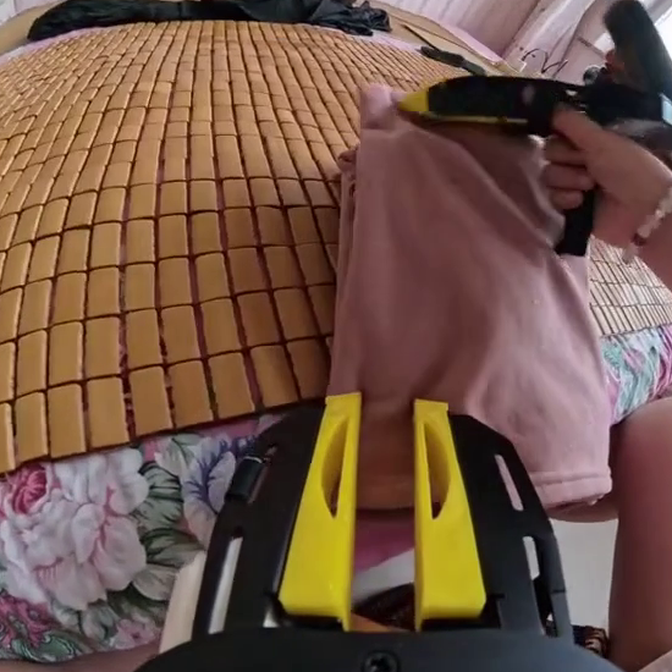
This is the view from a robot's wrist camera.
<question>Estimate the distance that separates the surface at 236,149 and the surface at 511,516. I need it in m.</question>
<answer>0.354 meters</answer>
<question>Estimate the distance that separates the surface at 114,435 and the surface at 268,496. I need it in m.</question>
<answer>0.130 meters</answer>
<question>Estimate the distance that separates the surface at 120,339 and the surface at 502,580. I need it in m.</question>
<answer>0.218 meters</answer>
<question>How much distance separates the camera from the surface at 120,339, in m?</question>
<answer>0.188 meters</answer>
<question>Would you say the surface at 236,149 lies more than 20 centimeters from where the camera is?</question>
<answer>yes</answer>
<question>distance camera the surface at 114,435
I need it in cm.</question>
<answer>16.0 centimeters</answer>
